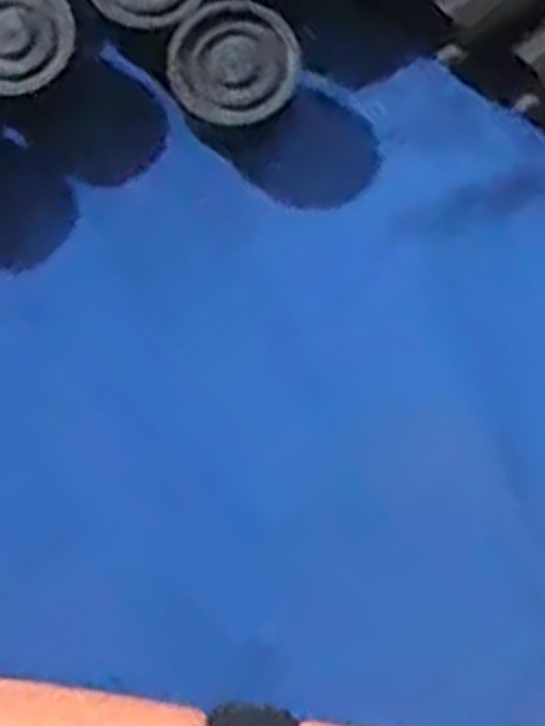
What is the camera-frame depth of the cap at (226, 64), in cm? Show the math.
Edges: (165, 64), (303, 64)
True size parallel to the image plane: about 3.9 cm
Size in the image = 303 - 165 = 138 px
Focal length: about 1270 px
Distance = focal length * true size / size in the image = 1270 * 3.9 / 138 = 35.9 cm
